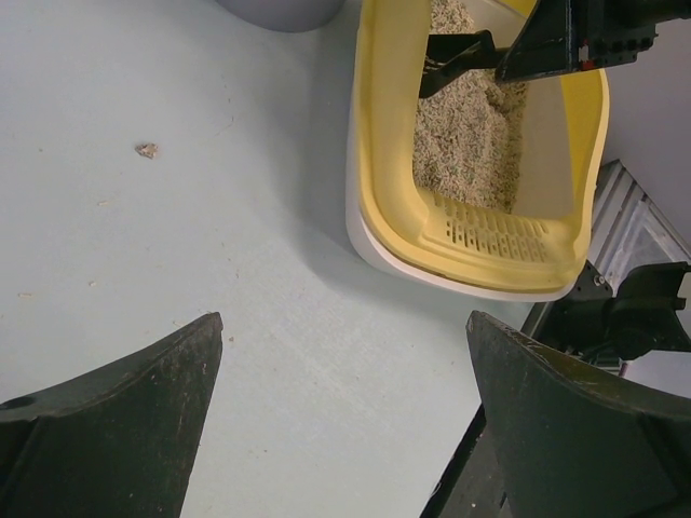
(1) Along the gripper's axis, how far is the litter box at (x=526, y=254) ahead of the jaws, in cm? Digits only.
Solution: 17.9
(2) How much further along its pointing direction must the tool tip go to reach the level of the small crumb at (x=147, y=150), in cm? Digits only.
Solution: 22.9
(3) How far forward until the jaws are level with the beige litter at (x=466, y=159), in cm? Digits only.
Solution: 33.0
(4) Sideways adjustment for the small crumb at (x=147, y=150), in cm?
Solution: 17.5 left
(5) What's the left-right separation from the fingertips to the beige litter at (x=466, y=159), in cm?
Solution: 14.3 right
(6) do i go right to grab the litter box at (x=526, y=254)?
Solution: yep
